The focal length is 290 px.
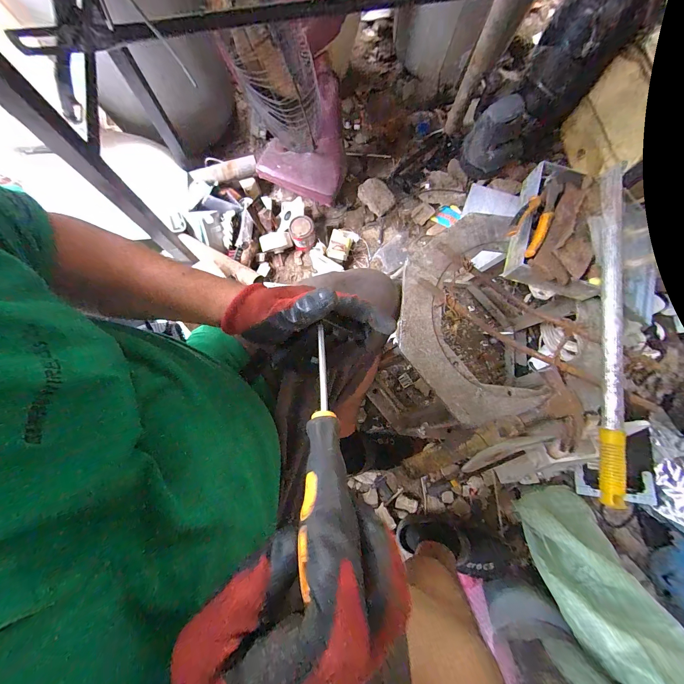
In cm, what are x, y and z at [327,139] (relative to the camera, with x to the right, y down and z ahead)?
(-3.9, -55.4, 79.4)

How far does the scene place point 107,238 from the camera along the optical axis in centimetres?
29.7

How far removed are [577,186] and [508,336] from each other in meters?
0.430

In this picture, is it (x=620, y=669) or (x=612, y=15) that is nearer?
(x=620, y=669)

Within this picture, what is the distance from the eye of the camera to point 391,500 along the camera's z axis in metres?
0.789

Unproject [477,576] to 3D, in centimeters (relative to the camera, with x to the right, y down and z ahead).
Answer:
(33.9, 58.5, 72.6)

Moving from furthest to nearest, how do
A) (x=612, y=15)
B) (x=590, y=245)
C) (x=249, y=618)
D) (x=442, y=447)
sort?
(x=612, y=15) → (x=590, y=245) → (x=442, y=447) → (x=249, y=618)

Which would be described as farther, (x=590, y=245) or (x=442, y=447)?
(x=590, y=245)

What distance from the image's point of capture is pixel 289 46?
0.648 metres

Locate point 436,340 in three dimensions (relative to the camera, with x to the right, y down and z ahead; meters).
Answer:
(0.166, -0.002, 0.508)

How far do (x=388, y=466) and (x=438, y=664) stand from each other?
0.446 metres

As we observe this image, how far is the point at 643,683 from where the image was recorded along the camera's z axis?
487 mm

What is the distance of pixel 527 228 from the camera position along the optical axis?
51.1cm

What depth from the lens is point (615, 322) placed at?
1.468ft

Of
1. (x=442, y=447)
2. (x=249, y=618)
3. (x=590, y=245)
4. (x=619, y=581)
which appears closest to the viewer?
(x=249, y=618)

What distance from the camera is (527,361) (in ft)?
2.712

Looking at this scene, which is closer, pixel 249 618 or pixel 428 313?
pixel 249 618

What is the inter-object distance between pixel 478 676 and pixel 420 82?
55.33 inches

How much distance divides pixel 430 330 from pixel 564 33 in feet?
3.334

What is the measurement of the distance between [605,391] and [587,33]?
39.61 inches

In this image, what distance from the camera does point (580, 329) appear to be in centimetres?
52.7

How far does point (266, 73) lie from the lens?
0.712m

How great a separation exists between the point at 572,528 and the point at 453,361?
54.7cm
